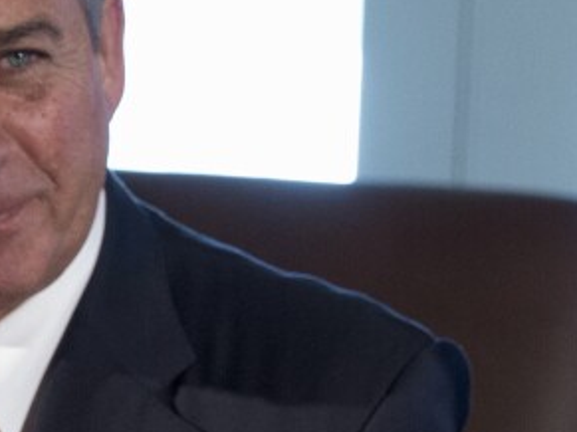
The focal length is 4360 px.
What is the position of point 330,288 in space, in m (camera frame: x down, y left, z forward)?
(0.06, -0.04, 3.72)

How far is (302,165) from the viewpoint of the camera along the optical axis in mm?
7271

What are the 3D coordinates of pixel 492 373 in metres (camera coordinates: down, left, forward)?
(0.17, -0.22, 4.68)

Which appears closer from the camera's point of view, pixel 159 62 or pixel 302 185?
pixel 302 185

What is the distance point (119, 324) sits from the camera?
11.7 feet

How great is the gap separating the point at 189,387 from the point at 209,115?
12.4 ft

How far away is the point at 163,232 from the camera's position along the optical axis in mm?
3766

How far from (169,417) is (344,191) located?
1.41 m

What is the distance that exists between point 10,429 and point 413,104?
3.60 metres

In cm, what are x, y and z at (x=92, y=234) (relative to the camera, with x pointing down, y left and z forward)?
(2, 16, 363)

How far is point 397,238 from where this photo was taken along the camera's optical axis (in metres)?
4.79

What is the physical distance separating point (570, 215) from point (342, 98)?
2398mm

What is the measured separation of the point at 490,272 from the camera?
475 centimetres

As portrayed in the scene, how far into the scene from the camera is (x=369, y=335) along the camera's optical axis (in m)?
3.59

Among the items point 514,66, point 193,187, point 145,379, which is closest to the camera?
point 145,379

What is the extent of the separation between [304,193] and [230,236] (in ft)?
0.38

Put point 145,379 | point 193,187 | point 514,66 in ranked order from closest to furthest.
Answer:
point 145,379 < point 193,187 < point 514,66

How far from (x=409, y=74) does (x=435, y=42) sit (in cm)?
7

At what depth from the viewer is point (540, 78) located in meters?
7.01

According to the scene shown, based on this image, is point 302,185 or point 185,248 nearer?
point 185,248

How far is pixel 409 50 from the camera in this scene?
7065 millimetres

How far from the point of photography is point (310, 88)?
7205mm
